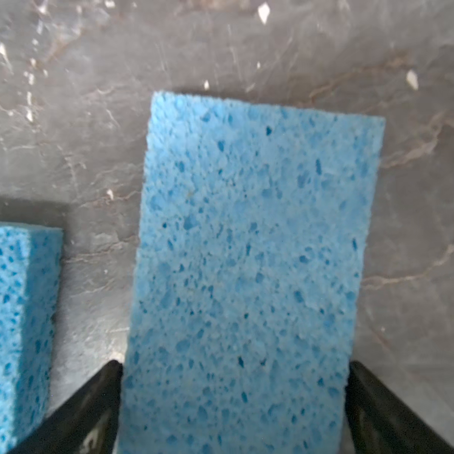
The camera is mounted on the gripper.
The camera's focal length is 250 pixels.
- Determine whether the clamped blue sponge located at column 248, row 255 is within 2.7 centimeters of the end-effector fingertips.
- Nope.
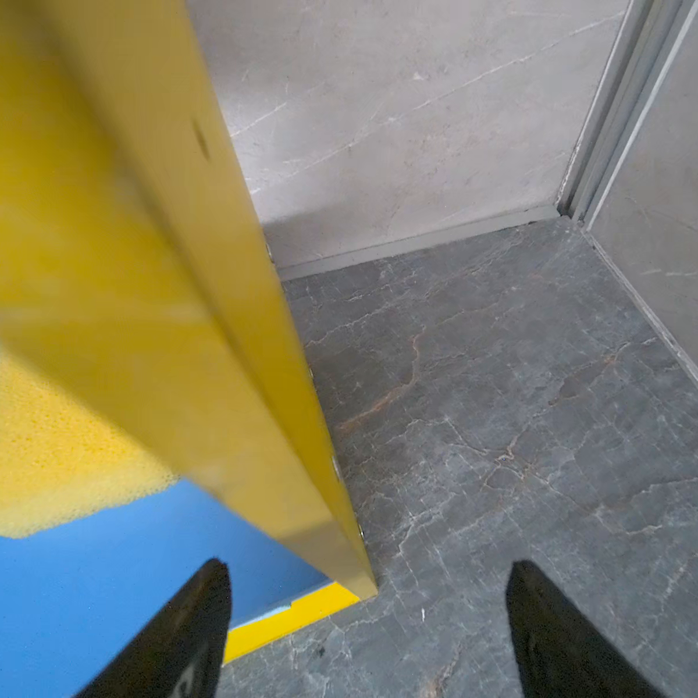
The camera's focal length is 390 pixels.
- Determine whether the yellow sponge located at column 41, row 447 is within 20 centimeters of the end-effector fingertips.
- Yep.
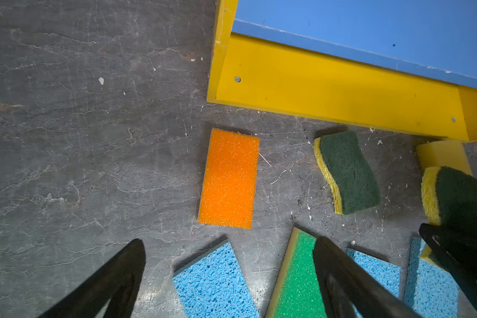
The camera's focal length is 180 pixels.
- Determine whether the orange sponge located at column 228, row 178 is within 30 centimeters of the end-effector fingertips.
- Yep.
